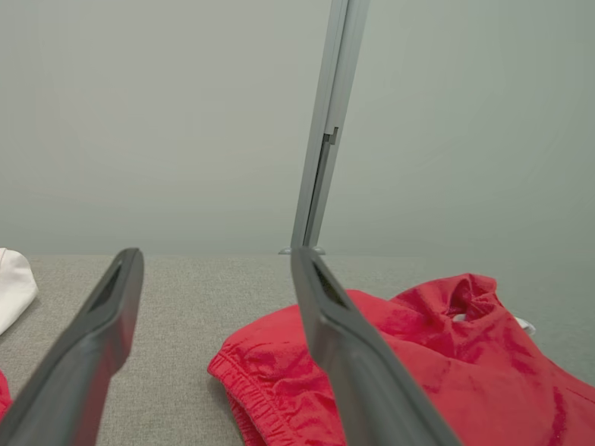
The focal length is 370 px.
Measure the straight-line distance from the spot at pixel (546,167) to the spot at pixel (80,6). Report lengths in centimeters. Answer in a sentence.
The vector from the spot at pixel (546,167) to the spot at pixel (80,6) has a length of 101.3 cm.

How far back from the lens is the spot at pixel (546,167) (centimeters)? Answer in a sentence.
The spot at pixel (546,167) lies at roughly 94.9 cm from the camera.

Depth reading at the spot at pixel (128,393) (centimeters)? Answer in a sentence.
The camera is separated from the spot at pixel (128,393) by 24.6 cm.

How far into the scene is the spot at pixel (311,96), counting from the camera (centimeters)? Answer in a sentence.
In camera coordinates, the spot at pixel (311,96) has a depth of 70.0 cm.

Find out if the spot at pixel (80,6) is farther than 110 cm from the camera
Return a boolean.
False

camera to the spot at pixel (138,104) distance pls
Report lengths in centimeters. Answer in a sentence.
Relative to the camera, the spot at pixel (138,104) sits at a depth of 59.5 cm.

